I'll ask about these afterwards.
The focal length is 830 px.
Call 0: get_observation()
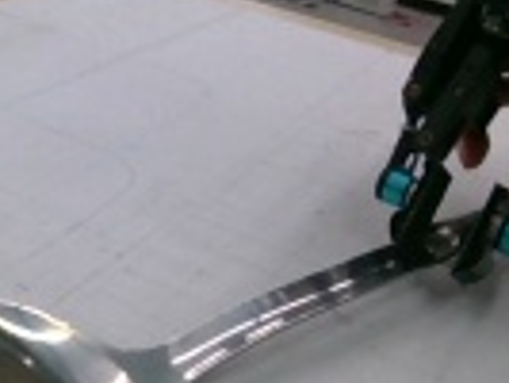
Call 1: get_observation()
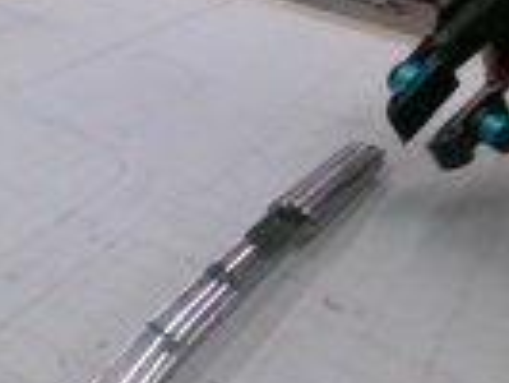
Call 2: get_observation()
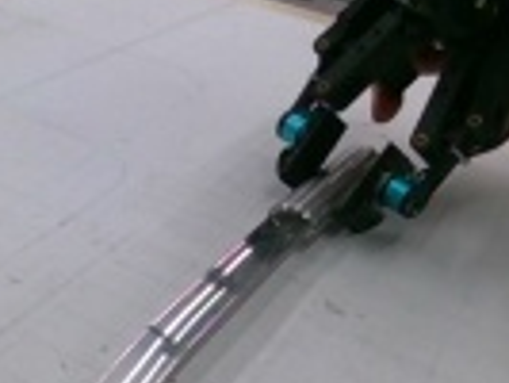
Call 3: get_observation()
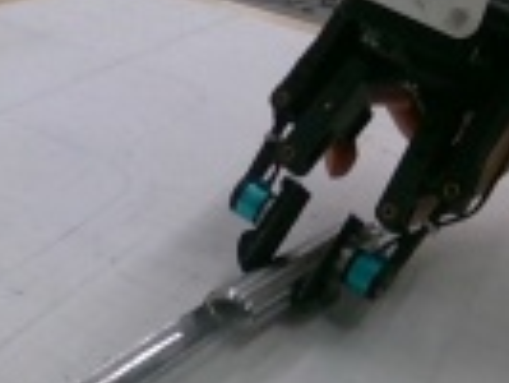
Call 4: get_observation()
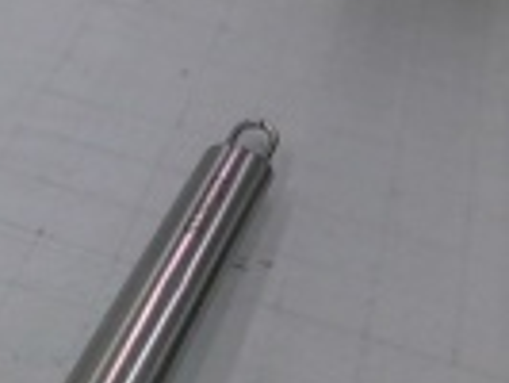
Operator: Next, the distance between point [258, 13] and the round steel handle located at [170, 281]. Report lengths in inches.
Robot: 5.7 inches
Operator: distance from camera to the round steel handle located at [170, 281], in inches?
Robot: 8.7 inches
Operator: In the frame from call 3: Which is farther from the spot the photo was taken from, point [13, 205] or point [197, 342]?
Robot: Point [13, 205]
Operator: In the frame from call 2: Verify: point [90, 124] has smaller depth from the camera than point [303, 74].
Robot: Yes
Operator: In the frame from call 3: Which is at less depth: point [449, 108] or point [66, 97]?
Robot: Point [449, 108]
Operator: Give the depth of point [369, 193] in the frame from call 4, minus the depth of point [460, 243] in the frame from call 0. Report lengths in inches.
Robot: -3.5 inches
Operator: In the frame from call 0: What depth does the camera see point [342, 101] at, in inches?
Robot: 21.7 inches
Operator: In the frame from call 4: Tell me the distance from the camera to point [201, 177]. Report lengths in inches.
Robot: 9.8 inches
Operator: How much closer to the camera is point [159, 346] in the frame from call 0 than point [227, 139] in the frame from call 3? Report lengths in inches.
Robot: 7.8 inches
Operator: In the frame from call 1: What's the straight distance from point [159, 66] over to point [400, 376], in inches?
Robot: 11.3 inches
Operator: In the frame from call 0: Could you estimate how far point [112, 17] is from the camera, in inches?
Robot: 24.4 inches
